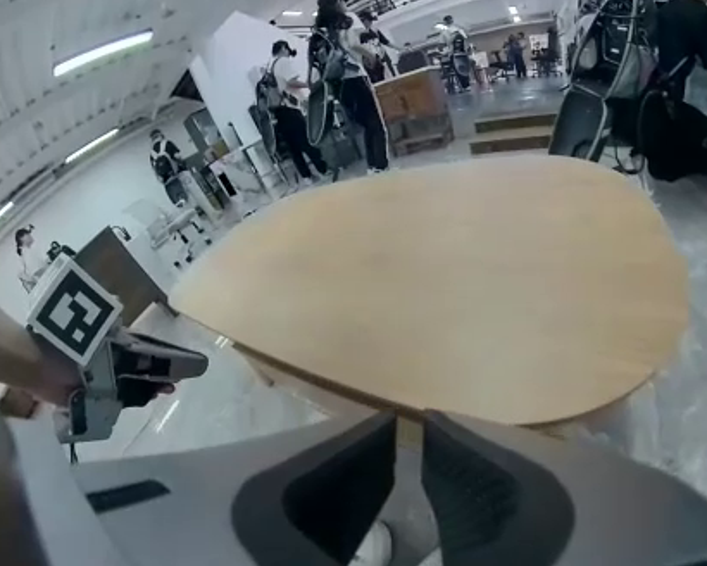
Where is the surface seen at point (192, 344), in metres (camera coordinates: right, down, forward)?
(-0.883, 0.324, 1.336)

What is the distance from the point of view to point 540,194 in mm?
285

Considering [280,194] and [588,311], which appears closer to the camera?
[588,311]

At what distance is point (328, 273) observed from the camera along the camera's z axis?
346mm

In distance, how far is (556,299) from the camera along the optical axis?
169 mm

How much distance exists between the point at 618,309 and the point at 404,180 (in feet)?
1.487

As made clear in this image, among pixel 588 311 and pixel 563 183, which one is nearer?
pixel 588 311

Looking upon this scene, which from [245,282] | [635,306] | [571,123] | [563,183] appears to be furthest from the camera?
[571,123]

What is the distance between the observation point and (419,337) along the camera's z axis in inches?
8.07

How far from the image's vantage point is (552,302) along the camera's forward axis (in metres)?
0.169

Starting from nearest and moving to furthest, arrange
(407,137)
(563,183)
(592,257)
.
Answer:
1. (592,257)
2. (563,183)
3. (407,137)

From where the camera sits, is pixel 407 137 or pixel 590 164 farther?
pixel 407 137

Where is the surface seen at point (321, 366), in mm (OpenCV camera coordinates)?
(-29, 73, 227)

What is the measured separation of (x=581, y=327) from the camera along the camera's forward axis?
14.2 cm

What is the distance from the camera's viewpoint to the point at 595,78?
55.4 cm

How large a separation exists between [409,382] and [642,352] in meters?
0.167

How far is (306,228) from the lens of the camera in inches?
20.23

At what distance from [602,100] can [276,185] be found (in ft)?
13.713

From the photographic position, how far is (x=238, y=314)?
365mm

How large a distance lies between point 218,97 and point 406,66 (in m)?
2.991

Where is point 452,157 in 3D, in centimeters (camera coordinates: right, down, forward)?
(78.0, -103.4, 190.3)

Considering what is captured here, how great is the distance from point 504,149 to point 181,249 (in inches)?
138.61

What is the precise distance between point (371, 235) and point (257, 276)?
0.204 m
